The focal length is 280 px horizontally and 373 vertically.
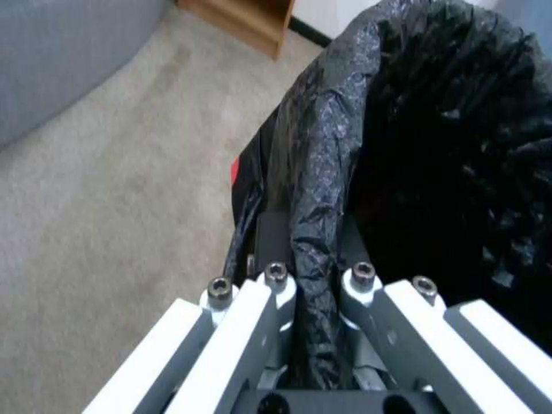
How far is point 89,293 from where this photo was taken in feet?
1.40

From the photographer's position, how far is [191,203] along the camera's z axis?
1.933ft

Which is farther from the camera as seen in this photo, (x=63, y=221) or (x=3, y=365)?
(x=63, y=221)

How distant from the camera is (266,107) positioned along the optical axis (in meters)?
0.89

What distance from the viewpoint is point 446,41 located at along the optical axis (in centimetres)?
15.8

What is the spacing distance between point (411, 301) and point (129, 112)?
2.357ft

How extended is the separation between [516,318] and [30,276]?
0.57m

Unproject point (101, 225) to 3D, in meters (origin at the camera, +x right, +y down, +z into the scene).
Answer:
(-0.308, 0.026, 0.490)

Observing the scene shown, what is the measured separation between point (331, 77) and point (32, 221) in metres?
0.53

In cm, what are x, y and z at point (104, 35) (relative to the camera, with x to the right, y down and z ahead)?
(-38.4, -28.3, 61.8)

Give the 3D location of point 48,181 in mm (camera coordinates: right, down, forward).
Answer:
(-406, -32, 492)

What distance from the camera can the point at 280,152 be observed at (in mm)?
144

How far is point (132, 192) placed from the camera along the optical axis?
1.800ft

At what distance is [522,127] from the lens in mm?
174

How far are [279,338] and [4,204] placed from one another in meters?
0.56

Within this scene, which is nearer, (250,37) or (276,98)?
(276,98)

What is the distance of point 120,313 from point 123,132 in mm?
325

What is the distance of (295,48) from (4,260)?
1.11 metres

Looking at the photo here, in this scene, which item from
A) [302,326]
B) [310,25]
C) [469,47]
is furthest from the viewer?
[310,25]

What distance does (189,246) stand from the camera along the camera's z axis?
21.06 inches

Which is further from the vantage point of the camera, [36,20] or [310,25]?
[310,25]

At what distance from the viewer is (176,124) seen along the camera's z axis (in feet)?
2.29

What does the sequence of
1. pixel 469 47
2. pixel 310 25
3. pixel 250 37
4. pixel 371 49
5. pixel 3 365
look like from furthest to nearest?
1. pixel 310 25
2. pixel 250 37
3. pixel 3 365
4. pixel 469 47
5. pixel 371 49
